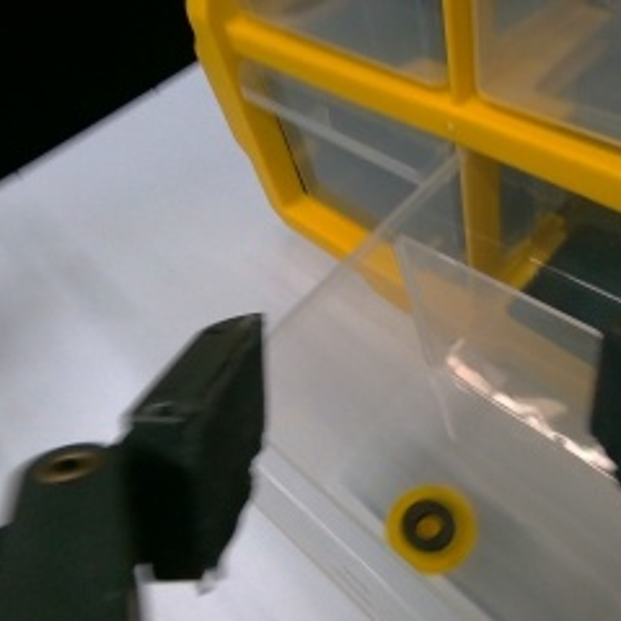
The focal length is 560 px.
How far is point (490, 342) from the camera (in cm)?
18.0
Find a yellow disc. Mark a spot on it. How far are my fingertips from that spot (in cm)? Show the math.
Where the fingertips would meet: at (418, 343), depth ≈ 11.2 cm
Yellow disc: at (430, 518), depth ≈ 18.5 cm
Ahead = object depth − fingertip depth = 18.5 − 11.2 = 7.3 cm
Right of the fingertips ≈ 1.0 cm
Down from the fingertips ≈ 6.2 cm
Total distance = √(ahead² + right² + down²) = √(7.3² + 1.0² + 6.2²) = 9.6 cm
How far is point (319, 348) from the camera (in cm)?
17.0
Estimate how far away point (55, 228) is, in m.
0.372
